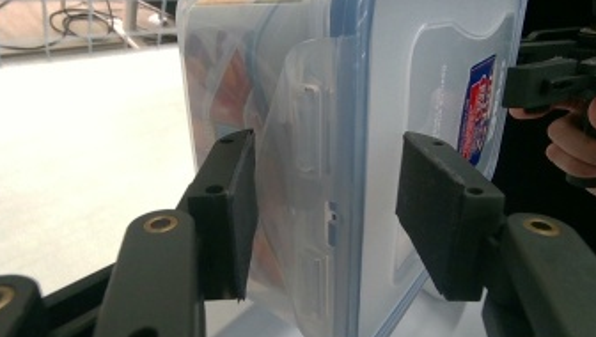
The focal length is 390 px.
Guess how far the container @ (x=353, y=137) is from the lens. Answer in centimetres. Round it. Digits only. 11
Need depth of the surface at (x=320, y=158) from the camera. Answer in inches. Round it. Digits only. 4
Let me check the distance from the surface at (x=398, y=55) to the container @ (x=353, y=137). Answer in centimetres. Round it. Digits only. 3
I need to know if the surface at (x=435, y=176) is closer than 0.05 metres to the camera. No
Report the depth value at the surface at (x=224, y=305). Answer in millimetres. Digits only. 360
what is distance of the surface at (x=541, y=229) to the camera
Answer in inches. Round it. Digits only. 3
